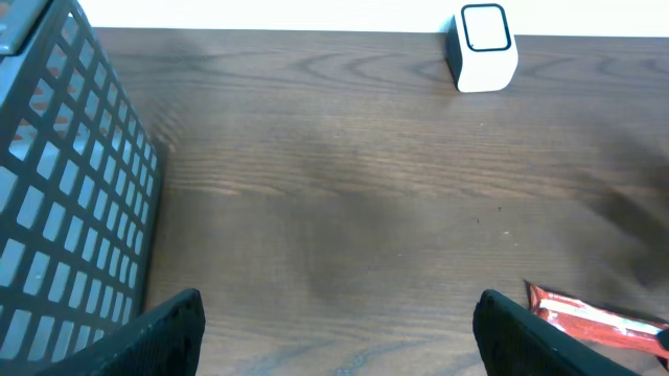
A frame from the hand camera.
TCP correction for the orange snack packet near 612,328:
Right 11.8 inches and down 8.9 inches
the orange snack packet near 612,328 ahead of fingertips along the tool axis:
7.6 inches
